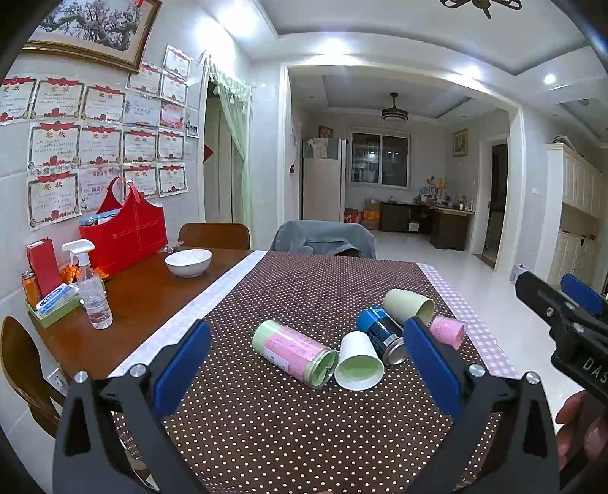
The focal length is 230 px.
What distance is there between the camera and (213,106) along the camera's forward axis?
203.0 centimetres

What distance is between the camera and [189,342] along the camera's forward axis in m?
0.087

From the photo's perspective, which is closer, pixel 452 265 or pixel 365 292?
pixel 365 292

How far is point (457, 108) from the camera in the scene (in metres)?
2.822

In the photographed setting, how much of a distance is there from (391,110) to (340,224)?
3.172 m

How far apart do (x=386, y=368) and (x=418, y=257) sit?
3294mm

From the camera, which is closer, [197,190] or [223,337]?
[223,337]

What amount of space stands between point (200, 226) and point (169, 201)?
0.341 metres

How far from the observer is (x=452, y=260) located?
3092 mm

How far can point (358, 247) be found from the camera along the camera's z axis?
1.129 meters

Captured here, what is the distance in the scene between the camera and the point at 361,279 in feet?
2.340

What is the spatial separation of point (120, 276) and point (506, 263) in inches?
152.80

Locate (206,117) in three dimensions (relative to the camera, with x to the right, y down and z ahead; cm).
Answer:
(-108.5, -149.8, 207.9)

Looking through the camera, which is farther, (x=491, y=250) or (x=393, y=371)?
(x=491, y=250)

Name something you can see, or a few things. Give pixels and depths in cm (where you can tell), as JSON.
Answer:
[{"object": "blue can", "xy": [382, 334], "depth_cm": 36.4}, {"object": "spray bottle", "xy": [91, 293]}, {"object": "white paper cup", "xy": [359, 367], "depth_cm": 32.7}, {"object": "red bag", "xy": [125, 236], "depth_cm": 72.3}, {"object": "tissue tray", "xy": [57, 302]}, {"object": "brown dotted tablecloth", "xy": [266, 426], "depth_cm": 24.5}]

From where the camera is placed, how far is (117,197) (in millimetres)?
820

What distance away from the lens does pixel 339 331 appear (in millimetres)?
467

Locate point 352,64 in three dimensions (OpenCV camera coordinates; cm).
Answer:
(51.6, -210.4, 192.8)
